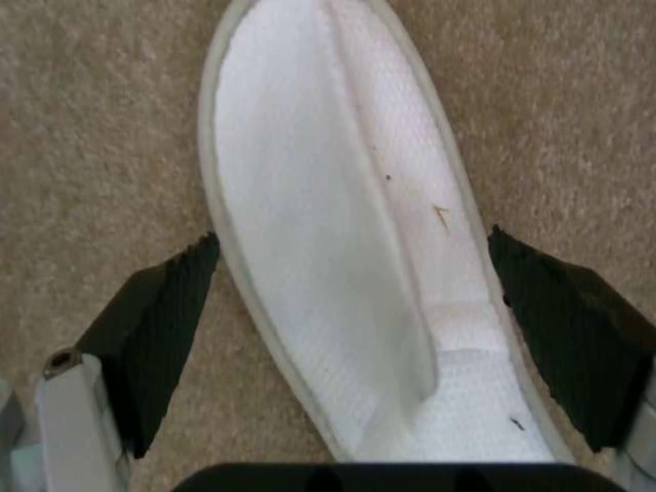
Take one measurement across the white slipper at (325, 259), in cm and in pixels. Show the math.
Real size ≈ 12.1 cm
Opposite edges: (240, 291), (475, 204)
Apparent size = √((475 − 240)² + (291 − 204)²) = 251 px
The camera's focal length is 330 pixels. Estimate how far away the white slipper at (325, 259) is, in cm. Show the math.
Distance from the camera = focal length × real size / apparent size = 330 × 12.1 / 251 = 15.9 cm
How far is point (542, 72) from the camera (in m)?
0.17
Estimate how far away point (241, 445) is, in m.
0.17
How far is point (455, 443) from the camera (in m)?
0.16
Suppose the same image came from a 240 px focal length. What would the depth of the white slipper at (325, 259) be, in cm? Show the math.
Distance from the camera = focal length × real size / apparent size = 240 × 12.1 / 251 = 11.6 cm
